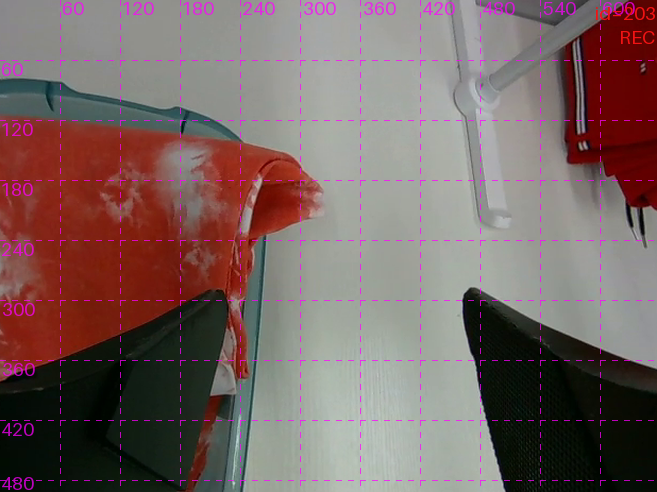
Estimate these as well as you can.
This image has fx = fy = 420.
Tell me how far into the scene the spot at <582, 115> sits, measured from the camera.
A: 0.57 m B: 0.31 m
A
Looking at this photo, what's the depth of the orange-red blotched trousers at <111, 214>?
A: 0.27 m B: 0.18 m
A
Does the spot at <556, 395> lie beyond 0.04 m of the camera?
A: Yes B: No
A
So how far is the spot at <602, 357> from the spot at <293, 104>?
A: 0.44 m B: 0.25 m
A
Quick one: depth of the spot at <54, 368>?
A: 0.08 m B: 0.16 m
A
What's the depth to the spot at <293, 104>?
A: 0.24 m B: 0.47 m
B
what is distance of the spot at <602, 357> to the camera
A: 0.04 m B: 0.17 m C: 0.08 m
C
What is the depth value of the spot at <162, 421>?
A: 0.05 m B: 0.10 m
B
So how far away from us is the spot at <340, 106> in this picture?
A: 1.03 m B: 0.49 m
B
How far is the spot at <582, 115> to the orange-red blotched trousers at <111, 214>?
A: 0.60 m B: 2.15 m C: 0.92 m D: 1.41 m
A
